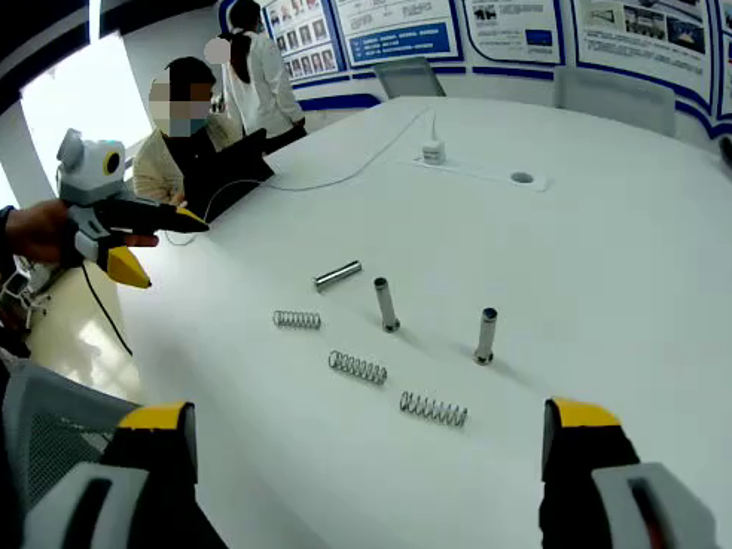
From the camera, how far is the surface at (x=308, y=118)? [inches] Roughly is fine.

about 131 inches

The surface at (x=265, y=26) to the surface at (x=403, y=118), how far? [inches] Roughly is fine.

about 129 inches

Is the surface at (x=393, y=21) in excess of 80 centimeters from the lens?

yes

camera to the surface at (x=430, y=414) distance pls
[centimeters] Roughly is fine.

about 22 centimeters

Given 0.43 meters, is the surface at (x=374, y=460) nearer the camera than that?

yes

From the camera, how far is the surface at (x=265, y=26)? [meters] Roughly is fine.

about 2.66 meters

